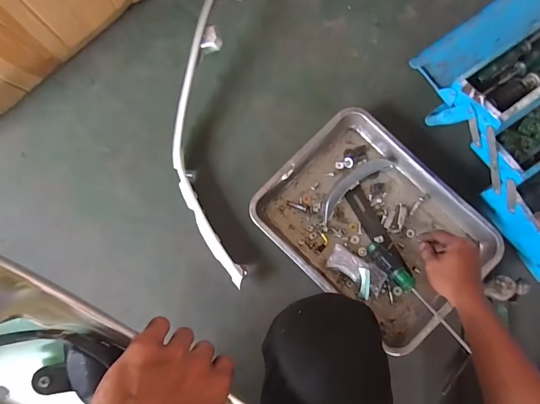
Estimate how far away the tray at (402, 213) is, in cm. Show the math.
Endpoints: (287, 160), (448, 316)
Real size: about 41.6 cm
Size in the image = sqrt((448 - 287)^2 + (316 - 160)^2) = 224 px
Focal length: about 370 px
Distance from the camera = focal length * real size / size in the image = 370 * 41.6 / 224 = 68.7 cm
